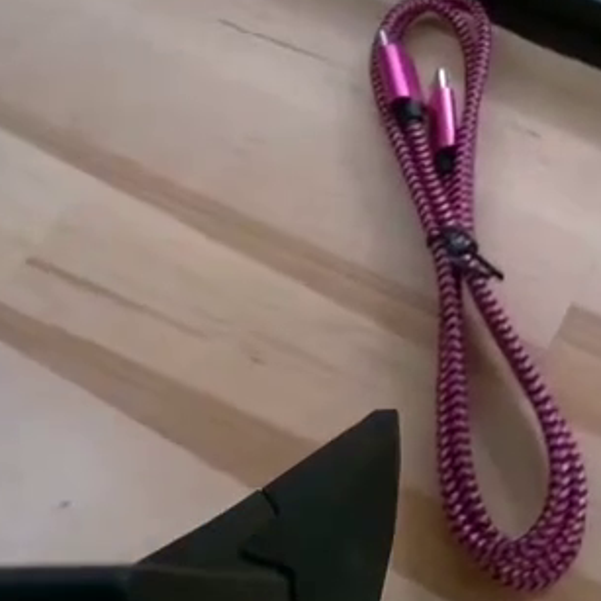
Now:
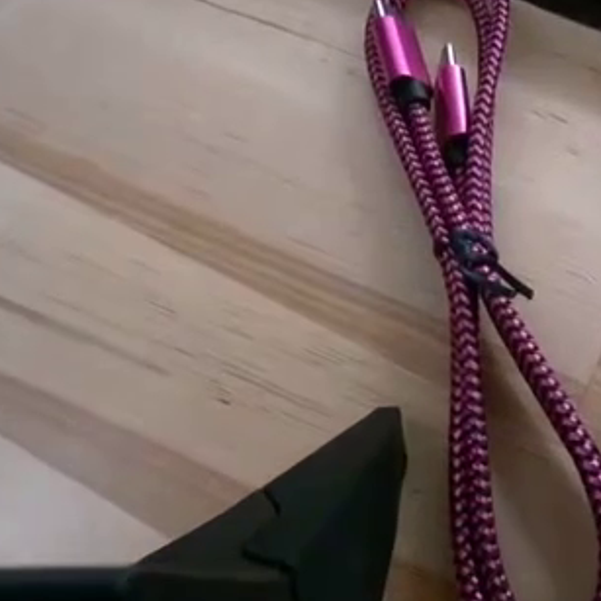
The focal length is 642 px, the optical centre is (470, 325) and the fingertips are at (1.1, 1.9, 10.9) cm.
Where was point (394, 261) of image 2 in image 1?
[390, 248]
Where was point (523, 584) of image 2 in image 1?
[500, 500]
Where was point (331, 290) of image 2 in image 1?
[338, 271]
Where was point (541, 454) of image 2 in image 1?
[507, 400]
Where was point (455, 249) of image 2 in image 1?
[443, 241]
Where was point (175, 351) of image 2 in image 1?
[212, 319]
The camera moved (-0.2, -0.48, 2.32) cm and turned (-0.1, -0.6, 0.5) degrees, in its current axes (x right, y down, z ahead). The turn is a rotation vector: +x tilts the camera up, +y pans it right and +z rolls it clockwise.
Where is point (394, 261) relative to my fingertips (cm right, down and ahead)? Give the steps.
In image 1: (390, 248)
Lens distortion: small
Without the rotation = (390, 248) rotated by (0.1, 0.6, -0.5) degrees = (396, 248)
Shift in y = 248 - 261 = -13 px
Pixels from centre = 248 - 325 = -77 px
Depth = (focal length * move down - pixels from centre * move ahead) / shift = (642 * (-0.48) - (-77) * 2.32) / (-13) = (-308.16 - (-178.64)) / (-13) = -129.52 / (-13) = 10.0 cm
Right of the camera = (x - centre x) * depth / focal length = (394 - 470) * 10.0 / 642 = -1.2 cm
Down from the camera = (y - centre y) * depth / focal length = (261 - 325) * 10.0 / 642 = -1.0 cm
From the fingertips = (right, down, depth) - fingertips = (-1.2, -1.0, 10.0) - (1.1, 1.9, 10.9) = (-2.3, -2.9, -0.9) cm
Would closing now pinch that exact spot? no
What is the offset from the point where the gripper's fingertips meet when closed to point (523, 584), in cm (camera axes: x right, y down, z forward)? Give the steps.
In image 1: (500, 500)
Lens distortion: small
Without the rotation = (500, 500) rotated by (0.1, 0.6, -0.5) degrees = (508, 499)
Shift in y = 499 - 584 = -85 px
Pixels from centre = 499 - 325 = 174 px
Depth = (focal length * move down - pixels from centre * move ahead) / shift = (642 * (-0.48) - 174 * 2.32) / (-85) = (-308.16 - 403.68) / (-85) = -711.84 / (-85) = 8.4 cm
Right of the camera = (x - centre x) * depth / focal length = (523 - 470) * 8.4 / 642 = 0.7 cm
Down from the camera = (y - centre y) * depth / focal length = (584 - 325) * 8.4 / 642 = 3.4 cm
From the fingertips = (right, down, depth) - fingertips = (0.7, 3.4, 8.4) - (1.1, 1.9, 10.9) = (-0.4, 1.5, -2.5) cm
Would closing now pinch that exact spot? maybe
